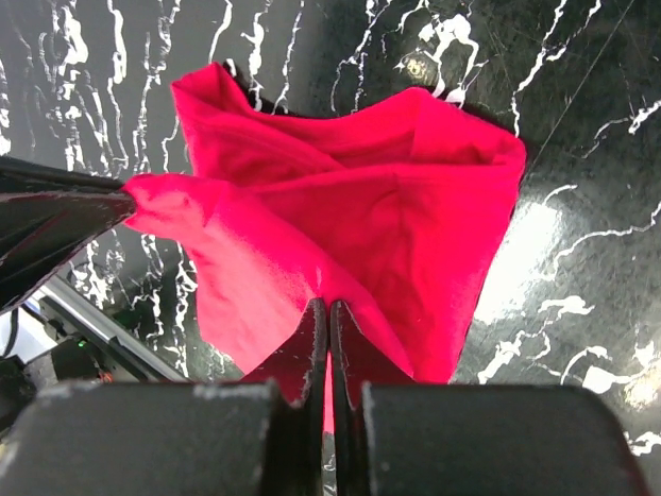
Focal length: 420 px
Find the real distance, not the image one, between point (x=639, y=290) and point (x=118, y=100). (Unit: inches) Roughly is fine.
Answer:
15 inches.
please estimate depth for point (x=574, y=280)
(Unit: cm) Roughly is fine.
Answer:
21 centimeters.
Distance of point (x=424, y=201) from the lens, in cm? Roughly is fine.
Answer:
22 centimeters.
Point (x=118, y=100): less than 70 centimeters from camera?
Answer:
Yes.
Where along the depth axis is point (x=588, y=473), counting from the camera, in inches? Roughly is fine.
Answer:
1 inch.
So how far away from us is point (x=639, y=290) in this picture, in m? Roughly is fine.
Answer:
0.20 meters.
